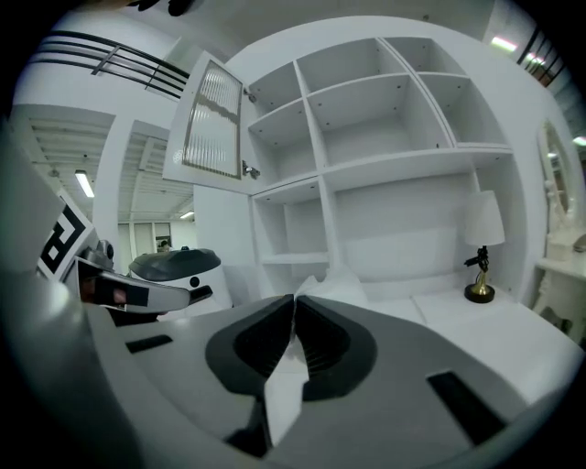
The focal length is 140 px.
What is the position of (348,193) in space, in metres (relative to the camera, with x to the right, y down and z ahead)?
(0.251, -0.170, 0.592)

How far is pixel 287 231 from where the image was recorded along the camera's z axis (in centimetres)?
72.4

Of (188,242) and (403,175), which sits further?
(188,242)

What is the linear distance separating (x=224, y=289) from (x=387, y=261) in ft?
3.007

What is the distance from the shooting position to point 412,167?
0.342 metres

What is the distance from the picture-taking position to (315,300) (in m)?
0.095

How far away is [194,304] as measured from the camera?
0.580 metres

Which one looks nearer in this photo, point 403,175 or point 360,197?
point 403,175

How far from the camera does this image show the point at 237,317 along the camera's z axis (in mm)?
65

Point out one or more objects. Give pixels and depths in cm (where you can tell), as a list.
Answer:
- pack [338,284]
- glazed cabinet door [212,120]: 36.7 cm

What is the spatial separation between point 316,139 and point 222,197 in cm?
91.8

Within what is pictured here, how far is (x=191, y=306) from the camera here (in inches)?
22.22

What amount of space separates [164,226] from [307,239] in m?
6.613

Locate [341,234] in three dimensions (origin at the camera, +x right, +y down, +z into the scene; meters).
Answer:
(0.225, 0.018, 0.616)

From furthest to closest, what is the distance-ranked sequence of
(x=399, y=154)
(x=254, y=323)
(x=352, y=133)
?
1. (x=352, y=133)
2. (x=399, y=154)
3. (x=254, y=323)

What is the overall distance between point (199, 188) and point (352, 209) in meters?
1.464

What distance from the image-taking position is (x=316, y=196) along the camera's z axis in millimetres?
590

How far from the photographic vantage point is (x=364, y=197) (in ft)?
1.845
